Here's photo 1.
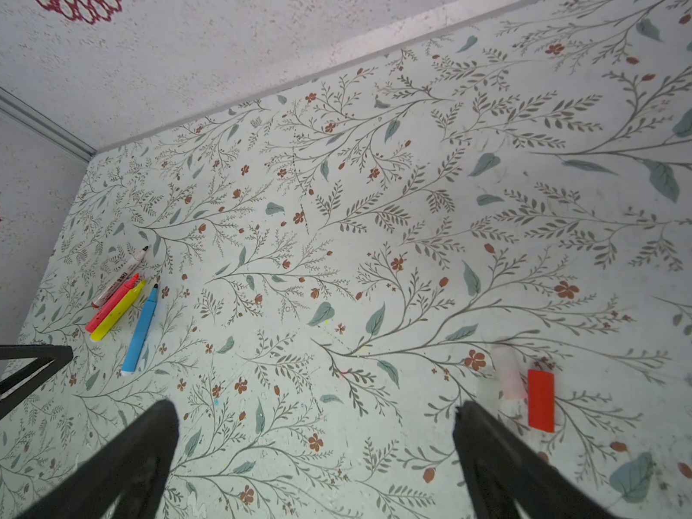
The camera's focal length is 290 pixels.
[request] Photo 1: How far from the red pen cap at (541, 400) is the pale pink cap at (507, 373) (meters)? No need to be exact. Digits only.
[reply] 0.03
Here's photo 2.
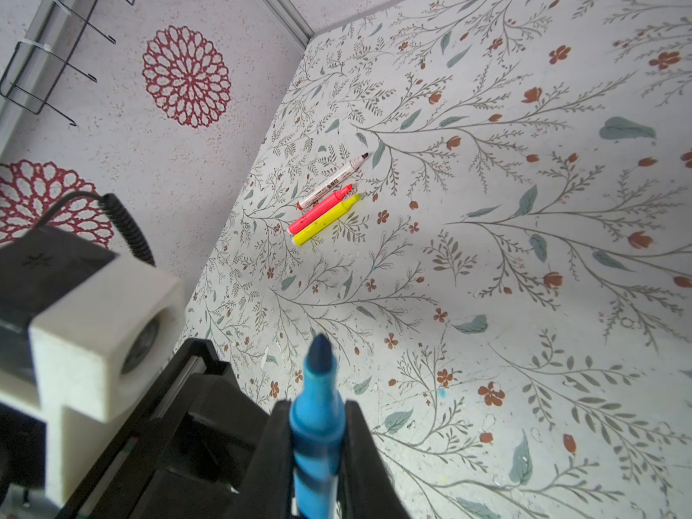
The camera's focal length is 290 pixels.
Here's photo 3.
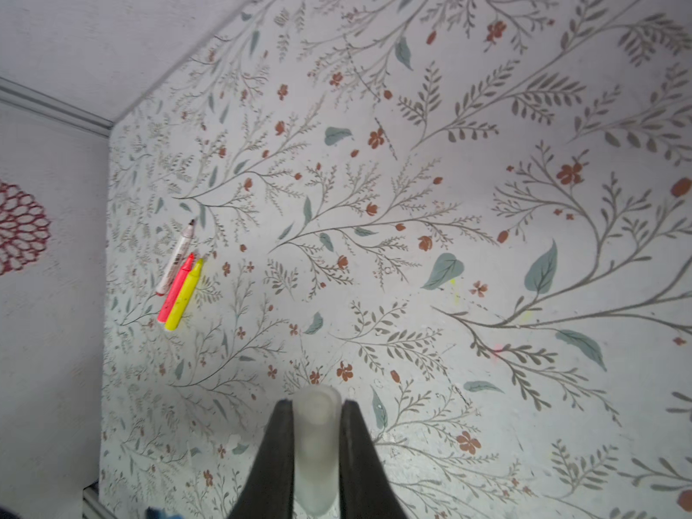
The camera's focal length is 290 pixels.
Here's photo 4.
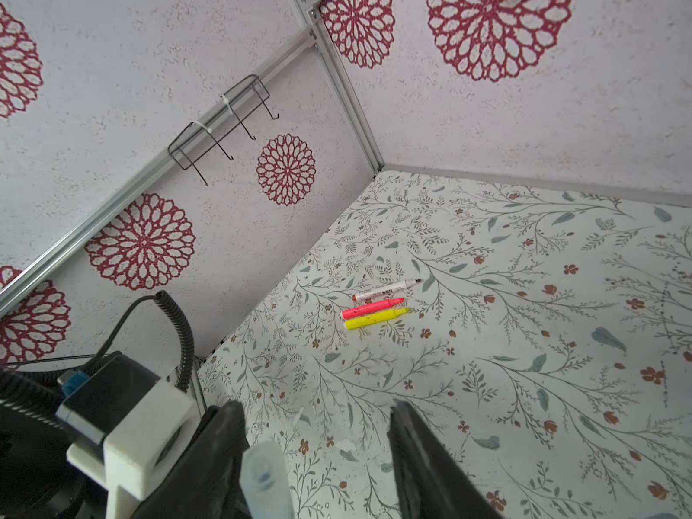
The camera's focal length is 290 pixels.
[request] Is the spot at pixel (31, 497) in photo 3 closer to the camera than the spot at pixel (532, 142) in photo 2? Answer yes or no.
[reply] No.
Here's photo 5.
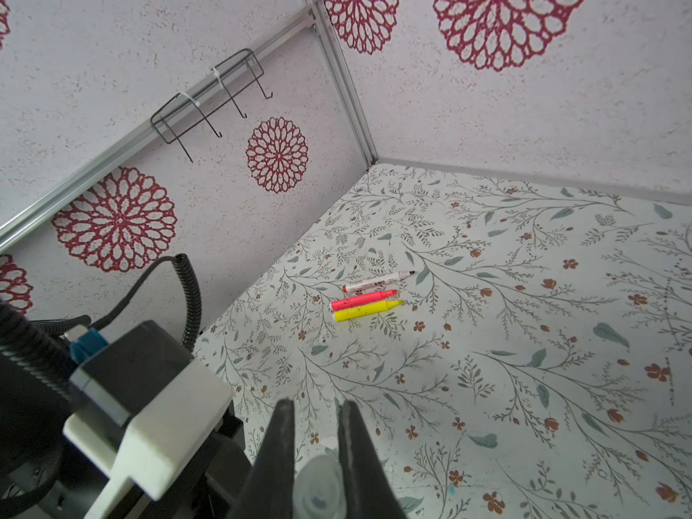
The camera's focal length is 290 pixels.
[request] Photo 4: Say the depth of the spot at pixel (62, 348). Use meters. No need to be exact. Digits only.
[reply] 0.56
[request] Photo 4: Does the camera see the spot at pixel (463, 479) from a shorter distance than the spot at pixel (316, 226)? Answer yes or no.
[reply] Yes.
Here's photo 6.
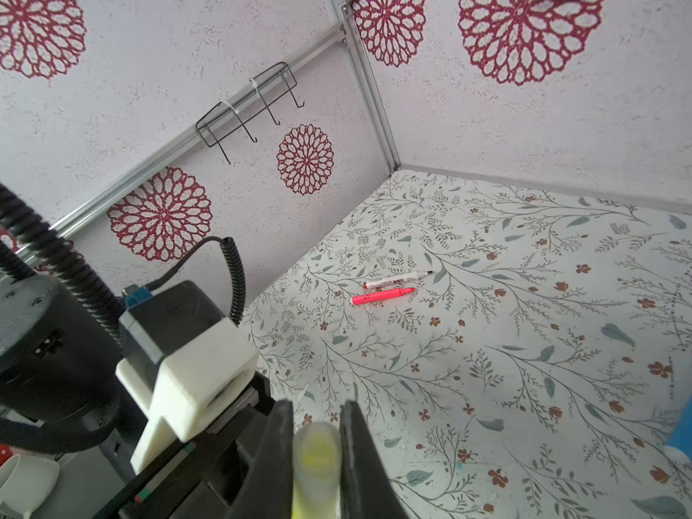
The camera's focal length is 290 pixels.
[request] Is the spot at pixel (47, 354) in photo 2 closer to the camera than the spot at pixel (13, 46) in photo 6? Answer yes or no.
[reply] Yes.
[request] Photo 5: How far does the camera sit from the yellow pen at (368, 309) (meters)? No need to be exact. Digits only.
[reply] 0.49
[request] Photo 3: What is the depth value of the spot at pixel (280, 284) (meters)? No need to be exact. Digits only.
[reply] 0.31
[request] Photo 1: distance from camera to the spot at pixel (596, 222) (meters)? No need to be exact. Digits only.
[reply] 0.27
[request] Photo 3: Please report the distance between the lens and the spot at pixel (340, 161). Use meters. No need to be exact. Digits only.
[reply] 0.28
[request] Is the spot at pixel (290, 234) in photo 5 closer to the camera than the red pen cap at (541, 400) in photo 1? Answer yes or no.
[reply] No.
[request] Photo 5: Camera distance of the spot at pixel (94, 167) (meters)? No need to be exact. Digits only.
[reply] 0.47
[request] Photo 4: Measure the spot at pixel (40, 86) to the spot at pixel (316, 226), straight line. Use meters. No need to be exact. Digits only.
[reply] 0.63
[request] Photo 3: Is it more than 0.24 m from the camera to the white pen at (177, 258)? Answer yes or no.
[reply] Yes.
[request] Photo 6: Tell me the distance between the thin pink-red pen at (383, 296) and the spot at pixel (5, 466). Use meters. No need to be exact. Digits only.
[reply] 0.84
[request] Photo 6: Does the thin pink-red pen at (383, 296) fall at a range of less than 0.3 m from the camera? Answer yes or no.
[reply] No.
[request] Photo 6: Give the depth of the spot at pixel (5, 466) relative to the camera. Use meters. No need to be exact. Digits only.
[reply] 0.54
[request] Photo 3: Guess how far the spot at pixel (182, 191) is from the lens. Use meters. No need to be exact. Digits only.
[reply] 0.42
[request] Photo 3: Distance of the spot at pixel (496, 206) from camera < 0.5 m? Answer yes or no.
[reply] Yes.
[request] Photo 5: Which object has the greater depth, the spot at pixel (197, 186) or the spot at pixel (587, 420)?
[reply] spot at pixel (197, 186)
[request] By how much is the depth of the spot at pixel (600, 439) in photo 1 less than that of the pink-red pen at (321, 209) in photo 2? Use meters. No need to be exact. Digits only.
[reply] 0.19
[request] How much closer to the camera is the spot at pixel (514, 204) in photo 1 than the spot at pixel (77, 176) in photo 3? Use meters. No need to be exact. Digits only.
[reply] 0.29
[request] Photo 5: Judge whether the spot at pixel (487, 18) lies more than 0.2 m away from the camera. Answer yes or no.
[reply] Yes.
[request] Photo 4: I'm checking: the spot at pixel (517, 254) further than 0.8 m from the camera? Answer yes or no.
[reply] No.
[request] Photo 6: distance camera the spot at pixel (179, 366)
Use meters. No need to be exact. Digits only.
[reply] 0.09
